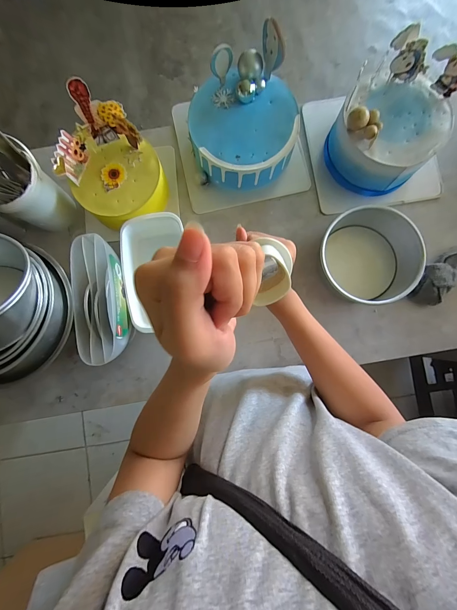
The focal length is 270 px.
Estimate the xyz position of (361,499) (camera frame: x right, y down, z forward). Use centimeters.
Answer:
(9.1, 13.3, 18.7)

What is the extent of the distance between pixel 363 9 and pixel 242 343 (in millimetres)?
1953

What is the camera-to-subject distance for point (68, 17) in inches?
61.49

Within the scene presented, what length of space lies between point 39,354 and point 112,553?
35.6 centimetres

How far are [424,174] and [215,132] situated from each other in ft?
1.508

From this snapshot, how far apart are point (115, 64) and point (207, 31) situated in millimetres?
488

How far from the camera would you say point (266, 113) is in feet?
1.763

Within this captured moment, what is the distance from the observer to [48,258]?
0.474 meters

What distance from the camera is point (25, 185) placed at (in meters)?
0.473

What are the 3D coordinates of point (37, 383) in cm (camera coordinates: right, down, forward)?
(-38.7, 15.9, 55.1)

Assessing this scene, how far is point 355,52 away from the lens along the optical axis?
140.2 centimetres

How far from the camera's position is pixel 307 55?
141.4 cm

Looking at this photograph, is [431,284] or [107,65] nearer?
[431,284]

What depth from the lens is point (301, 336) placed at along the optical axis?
13.08 inches

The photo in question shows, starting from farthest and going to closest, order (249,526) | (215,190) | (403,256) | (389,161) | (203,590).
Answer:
(215,190), (403,256), (389,161), (249,526), (203,590)

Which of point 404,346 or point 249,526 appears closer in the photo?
point 249,526

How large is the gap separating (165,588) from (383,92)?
0.744m

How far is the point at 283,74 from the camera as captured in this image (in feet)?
4.366

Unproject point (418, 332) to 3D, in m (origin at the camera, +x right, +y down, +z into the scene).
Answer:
(0.392, 0.057, 0.563)

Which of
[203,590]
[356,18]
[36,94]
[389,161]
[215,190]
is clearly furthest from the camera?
[356,18]

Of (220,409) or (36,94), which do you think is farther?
(36,94)

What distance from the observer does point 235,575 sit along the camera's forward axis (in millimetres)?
155

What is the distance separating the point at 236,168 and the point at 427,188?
425 mm
